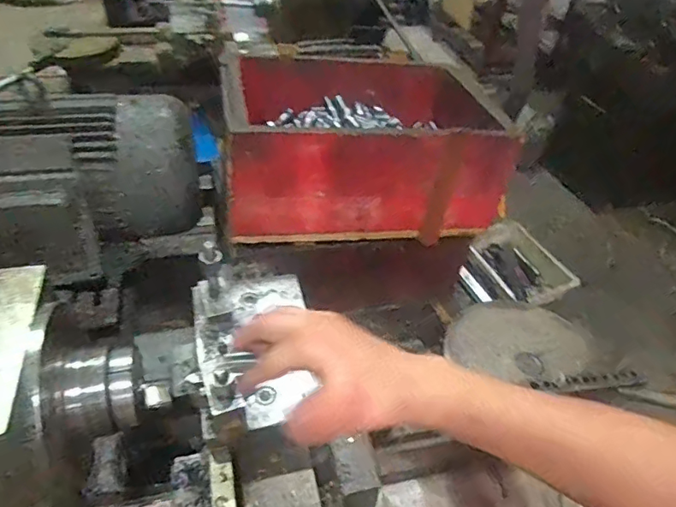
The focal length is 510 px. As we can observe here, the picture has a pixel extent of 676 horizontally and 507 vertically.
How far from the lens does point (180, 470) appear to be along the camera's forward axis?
467 millimetres

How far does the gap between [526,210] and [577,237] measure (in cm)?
24.5

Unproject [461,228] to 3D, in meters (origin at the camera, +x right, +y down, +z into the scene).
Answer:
(0.171, -0.035, 0.707)

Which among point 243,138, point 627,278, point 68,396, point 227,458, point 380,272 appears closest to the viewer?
point 68,396

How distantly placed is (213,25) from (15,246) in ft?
2.549

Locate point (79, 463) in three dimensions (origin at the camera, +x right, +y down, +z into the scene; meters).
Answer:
(-0.228, 0.185, 0.451)

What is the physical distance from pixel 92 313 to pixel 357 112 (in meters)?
0.462

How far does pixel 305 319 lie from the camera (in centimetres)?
34.0

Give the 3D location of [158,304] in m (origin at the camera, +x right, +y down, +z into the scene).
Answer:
(-0.335, 0.095, 0.957)

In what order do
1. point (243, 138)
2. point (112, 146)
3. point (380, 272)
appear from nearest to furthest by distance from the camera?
point (243, 138)
point (112, 146)
point (380, 272)

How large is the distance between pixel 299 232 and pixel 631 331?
2.043 m

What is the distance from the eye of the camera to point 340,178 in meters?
0.613

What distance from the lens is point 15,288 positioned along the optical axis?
40.5 centimetres

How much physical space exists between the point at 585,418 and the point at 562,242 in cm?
213.9

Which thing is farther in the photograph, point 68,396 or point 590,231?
point 590,231

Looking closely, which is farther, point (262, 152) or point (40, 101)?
point (40, 101)

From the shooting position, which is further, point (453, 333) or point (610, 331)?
point (610, 331)

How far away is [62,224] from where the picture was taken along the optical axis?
1.914 feet

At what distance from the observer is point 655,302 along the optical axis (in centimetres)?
202.8

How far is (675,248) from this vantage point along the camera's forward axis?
206.1cm

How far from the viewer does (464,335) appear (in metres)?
0.613

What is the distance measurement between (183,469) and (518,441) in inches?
11.96

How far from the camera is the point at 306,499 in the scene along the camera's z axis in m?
0.440
